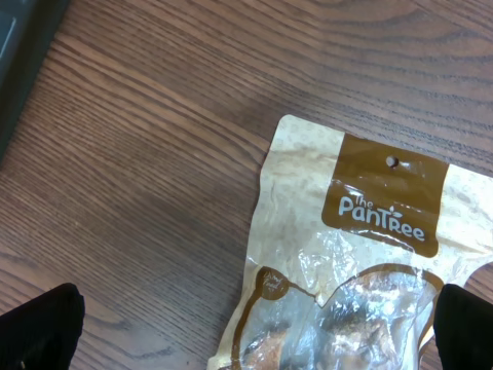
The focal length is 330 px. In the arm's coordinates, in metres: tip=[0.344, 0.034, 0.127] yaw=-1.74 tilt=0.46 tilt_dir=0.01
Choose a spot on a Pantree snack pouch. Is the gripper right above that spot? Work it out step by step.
Pantree snack pouch: at (379, 225)
Going straight down, the gripper lands at: (268, 238)
Gap right in the picture ≈ 0.067 m
Gap up in the picture ≈ 0.011 m
Picture right, in the arm's axes = (cos(yaw), sin(yaw)) = (cos(-1.74), sin(-1.74)) = (-0.168, -0.986)
Picture up, in the arm's axes = (-sin(yaw), cos(yaw)) = (0.986, -0.168)
Move = gap right × picture right + gap up × picture up = 0.067 × (-0.168, -0.986) + 0.011 × (0.986, -0.168) = (0.000, -0.068) m
Target = tip + move = (0.344, 0.034) + (0.000, -0.068) = (0.344, -0.034) m
Length of the move = √(0.000² + (-0.068)²) = 0.068 m
Lined up (within 0.02 m)? 0.068 ≥ 0.02, so no
